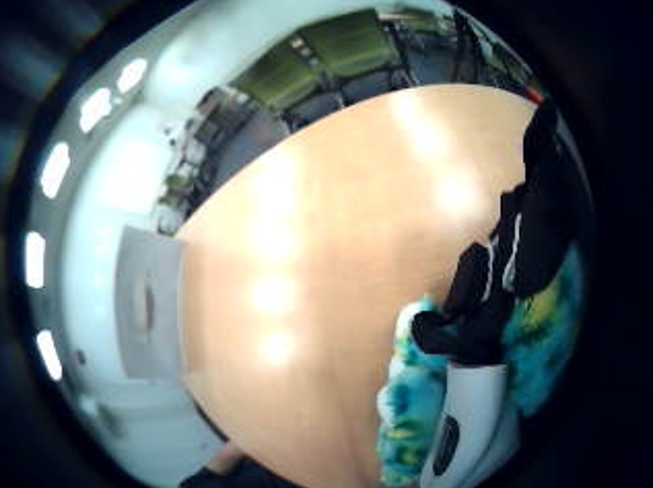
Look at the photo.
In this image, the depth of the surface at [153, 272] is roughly 20.2 centimeters.
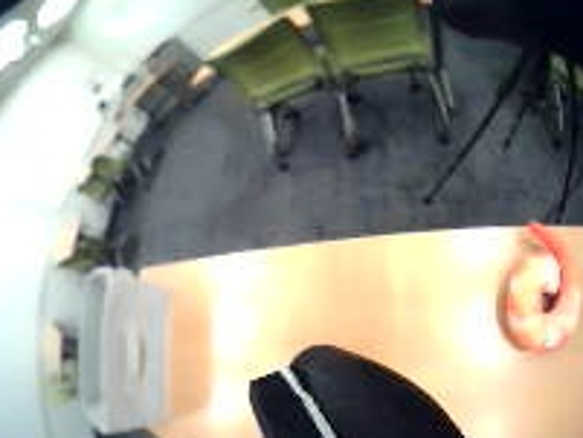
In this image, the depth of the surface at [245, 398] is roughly 30.7 centimeters.
